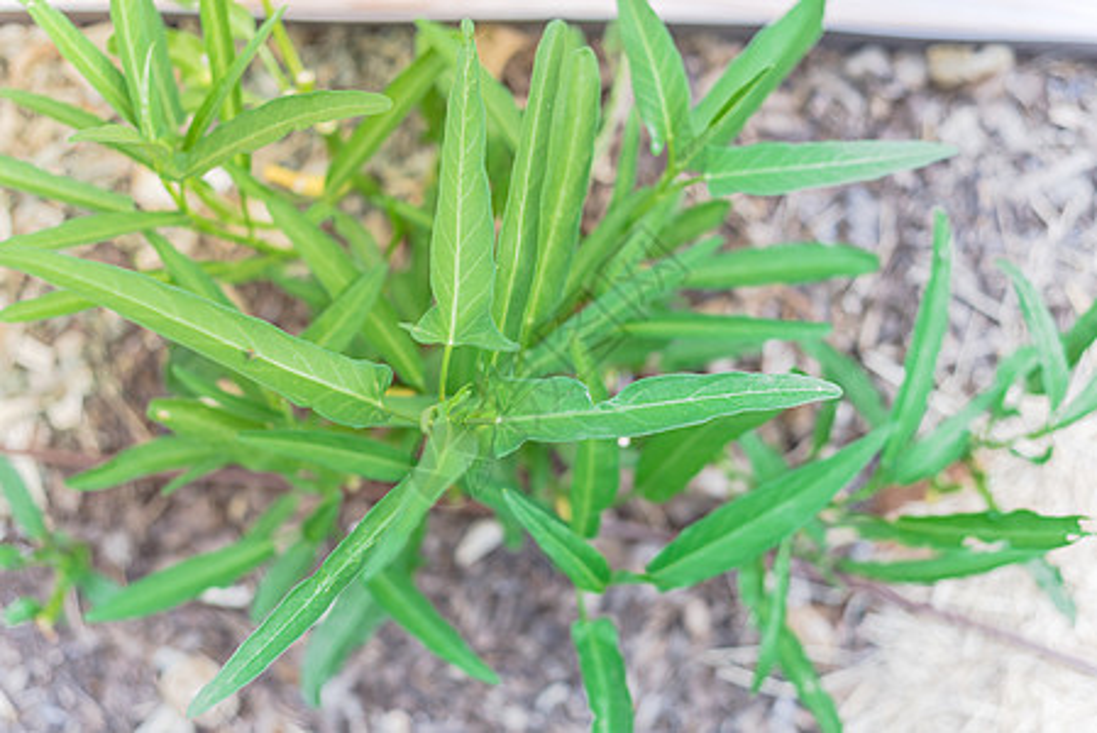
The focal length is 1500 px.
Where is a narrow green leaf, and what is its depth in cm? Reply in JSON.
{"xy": [636, 406], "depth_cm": 38.1}
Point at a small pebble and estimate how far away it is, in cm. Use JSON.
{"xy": [966, 64], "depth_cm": 63.2}
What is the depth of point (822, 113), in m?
0.641
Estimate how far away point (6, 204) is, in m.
0.624
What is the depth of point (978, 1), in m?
0.609
